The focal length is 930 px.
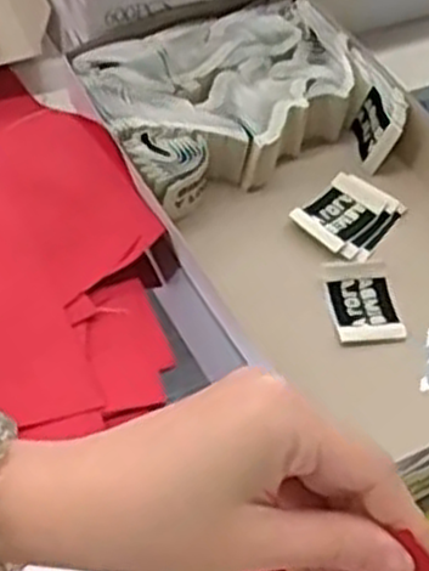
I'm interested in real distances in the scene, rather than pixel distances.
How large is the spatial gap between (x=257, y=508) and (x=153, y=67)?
325mm

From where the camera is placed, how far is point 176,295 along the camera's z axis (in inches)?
20.27

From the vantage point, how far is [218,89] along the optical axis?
531 millimetres

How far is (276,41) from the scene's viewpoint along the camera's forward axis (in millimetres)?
564

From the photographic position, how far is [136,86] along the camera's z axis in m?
0.53

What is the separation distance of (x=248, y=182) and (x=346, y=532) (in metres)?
0.27

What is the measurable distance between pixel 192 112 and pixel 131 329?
0.13 meters

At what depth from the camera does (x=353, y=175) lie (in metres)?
0.54

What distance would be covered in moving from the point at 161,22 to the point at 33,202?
14.4cm

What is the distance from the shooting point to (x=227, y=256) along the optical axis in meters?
0.50

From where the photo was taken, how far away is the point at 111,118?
51.5 centimetres

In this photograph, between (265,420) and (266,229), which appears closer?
(265,420)

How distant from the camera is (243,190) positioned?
20.90 inches

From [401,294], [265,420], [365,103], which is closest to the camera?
[265,420]

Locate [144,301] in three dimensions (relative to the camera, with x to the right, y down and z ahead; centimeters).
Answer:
(-3.7, 0.9, 48.3)

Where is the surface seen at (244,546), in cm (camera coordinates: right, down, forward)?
(0.9, 8.1, 28.6)

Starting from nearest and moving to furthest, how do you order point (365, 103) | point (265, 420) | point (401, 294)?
1. point (265, 420)
2. point (401, 294)
3. point (365, 103)

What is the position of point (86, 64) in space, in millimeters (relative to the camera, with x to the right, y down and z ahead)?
(-73, -126, 538)

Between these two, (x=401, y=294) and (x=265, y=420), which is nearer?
(x=265, y=420)

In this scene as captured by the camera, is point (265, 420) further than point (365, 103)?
No

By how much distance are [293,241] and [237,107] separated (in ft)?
0.27

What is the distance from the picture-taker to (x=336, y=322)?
475mm

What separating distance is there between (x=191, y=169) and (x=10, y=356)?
0.456ft
